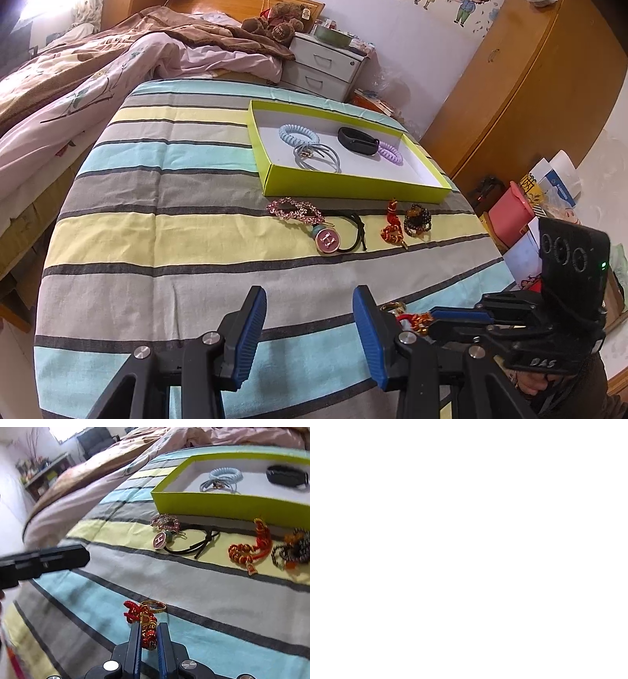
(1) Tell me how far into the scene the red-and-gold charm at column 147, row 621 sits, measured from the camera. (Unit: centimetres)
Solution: approximately 13.1 centimeters
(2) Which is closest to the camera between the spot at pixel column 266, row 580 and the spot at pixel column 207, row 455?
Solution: the spot at pixel column 266, row 580
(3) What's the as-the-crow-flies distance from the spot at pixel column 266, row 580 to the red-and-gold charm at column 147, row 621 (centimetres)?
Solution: approximately 10.0 centimeters
